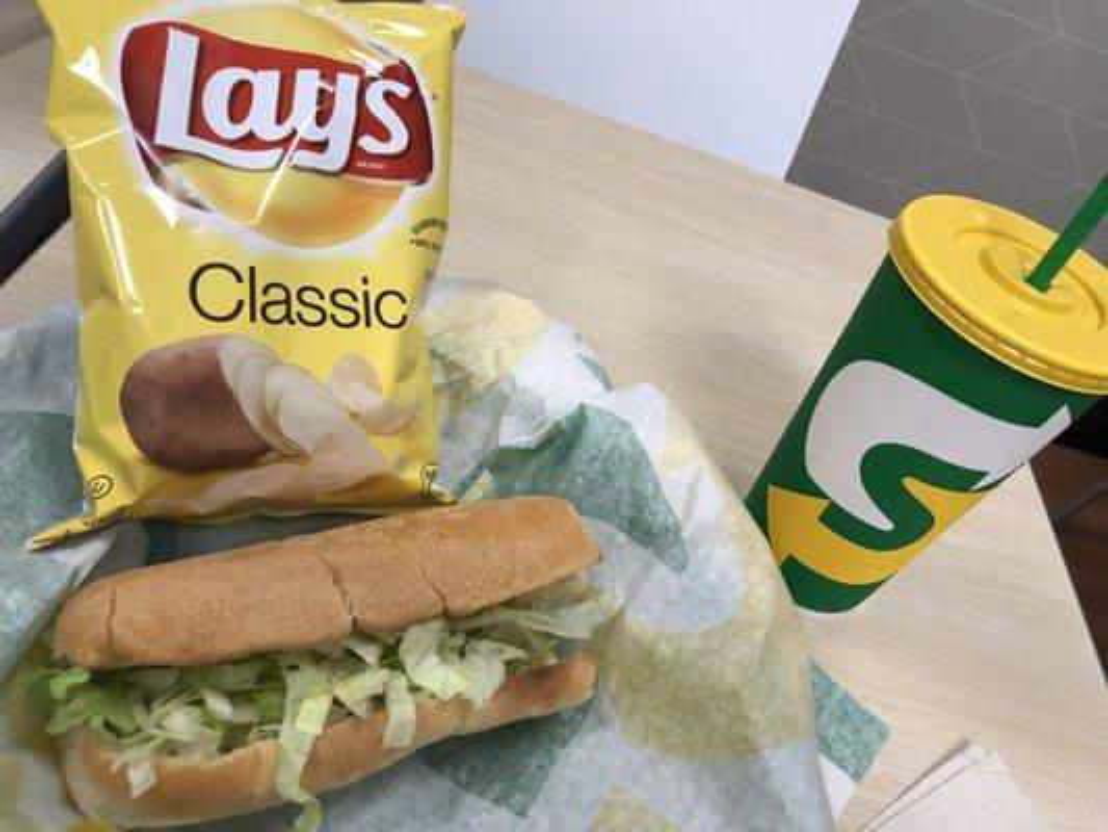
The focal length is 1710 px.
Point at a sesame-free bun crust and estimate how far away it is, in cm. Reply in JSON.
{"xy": [325, 585], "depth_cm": 50.8}
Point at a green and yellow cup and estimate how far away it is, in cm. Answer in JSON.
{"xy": [930, 396], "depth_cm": 50.2}
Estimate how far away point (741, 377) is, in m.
0.672
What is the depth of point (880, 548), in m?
0.541
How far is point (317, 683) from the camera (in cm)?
51.6
